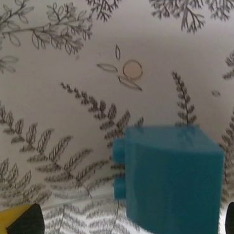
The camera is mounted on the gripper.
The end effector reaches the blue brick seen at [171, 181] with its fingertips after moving 1.1 cm right, 2.6 cm up and 1.2 cm back.
